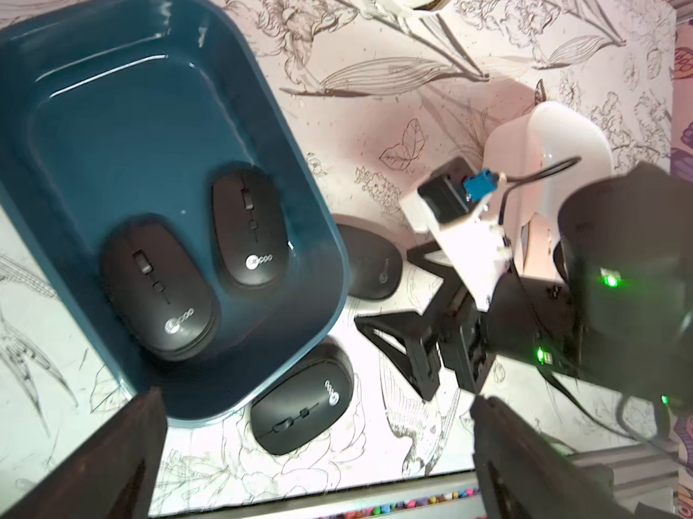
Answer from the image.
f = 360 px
Query: After exchanging the two side halves of this picture, would the right half contain the part of the dark blue storage box at (113, 99)?
[1] yes [2] no
Result: 1
Query: Which side of the dark blue storage box at (113, 99) do I nudge, right or left, so it ends up closer to the middle of the image?
[1] right [2] left
Result: 2
